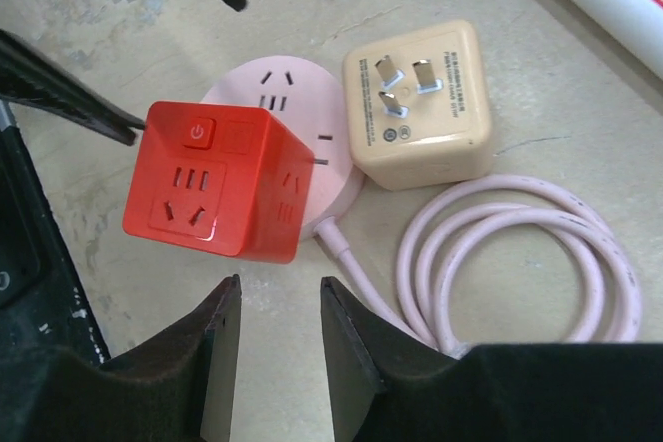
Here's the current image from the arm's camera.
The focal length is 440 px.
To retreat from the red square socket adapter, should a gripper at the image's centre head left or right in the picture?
right
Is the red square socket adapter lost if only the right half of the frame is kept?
yes
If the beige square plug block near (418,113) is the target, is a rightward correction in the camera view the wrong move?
no
